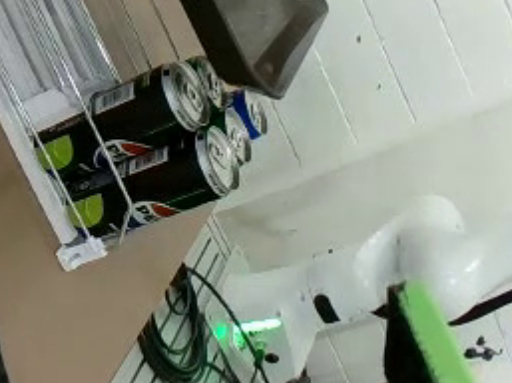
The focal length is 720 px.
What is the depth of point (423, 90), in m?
2.112
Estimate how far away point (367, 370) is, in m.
2.396
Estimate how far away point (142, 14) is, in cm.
89.1
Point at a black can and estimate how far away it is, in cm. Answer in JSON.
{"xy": [152, 110], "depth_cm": 52.2}
